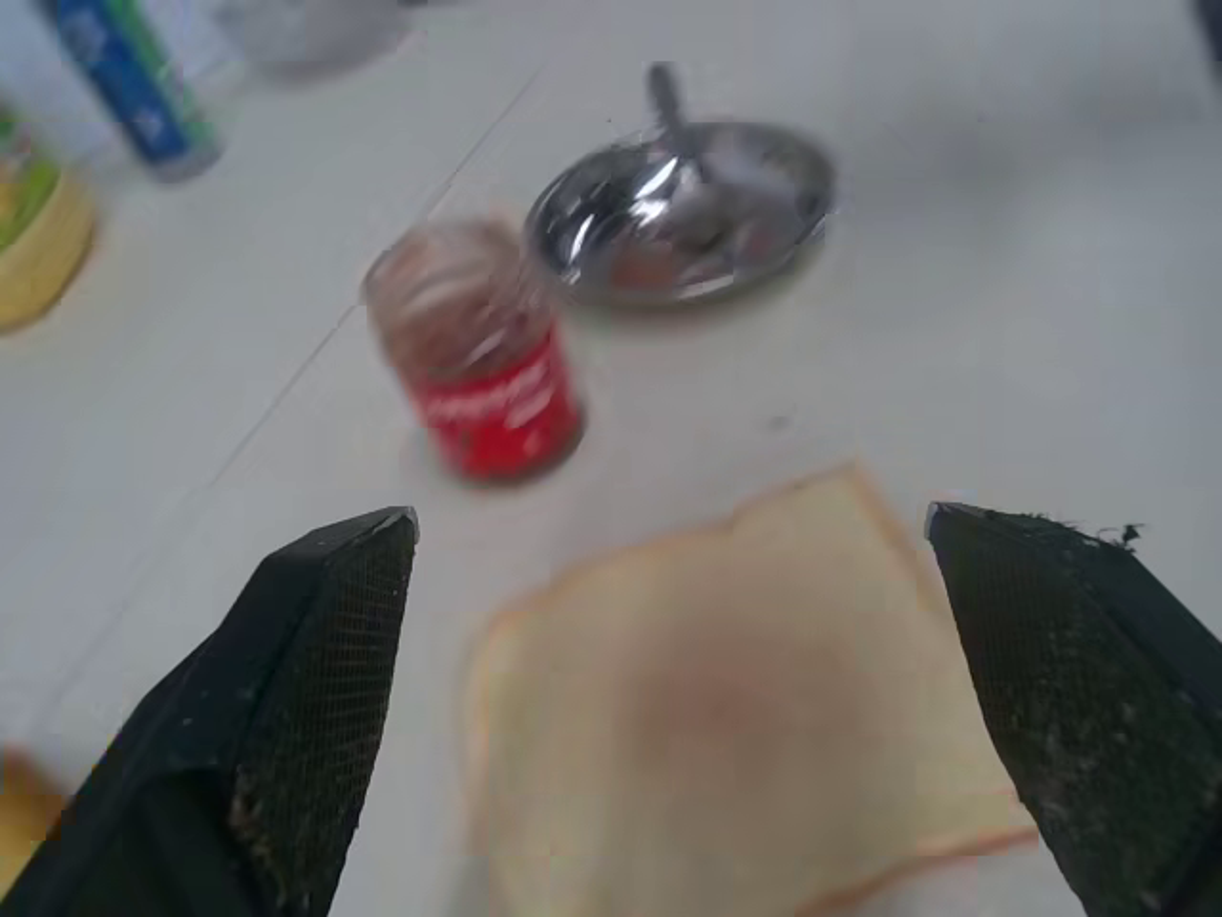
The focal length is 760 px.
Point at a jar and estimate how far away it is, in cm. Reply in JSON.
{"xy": [464, 314], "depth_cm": 22.3}
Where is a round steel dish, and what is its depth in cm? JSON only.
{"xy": [638, 230], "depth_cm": 36.2}
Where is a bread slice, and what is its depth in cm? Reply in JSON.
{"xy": [728, 725], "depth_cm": 18.6}
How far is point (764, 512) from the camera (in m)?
0.23
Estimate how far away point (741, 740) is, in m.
0.18
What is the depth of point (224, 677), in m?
0.06
